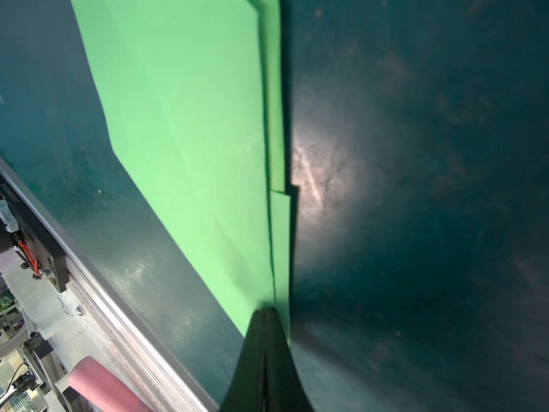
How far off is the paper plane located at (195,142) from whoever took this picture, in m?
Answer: It's roughly 0.078m from the lens.
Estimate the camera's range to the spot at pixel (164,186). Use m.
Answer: I'd say 0.099m.
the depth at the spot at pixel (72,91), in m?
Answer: I'd say 0.109m.
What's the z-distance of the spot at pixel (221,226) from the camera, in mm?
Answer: 90mm.
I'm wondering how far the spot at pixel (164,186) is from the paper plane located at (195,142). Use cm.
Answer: The distance is about 3.2cm.
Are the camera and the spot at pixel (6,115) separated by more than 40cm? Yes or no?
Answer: No.
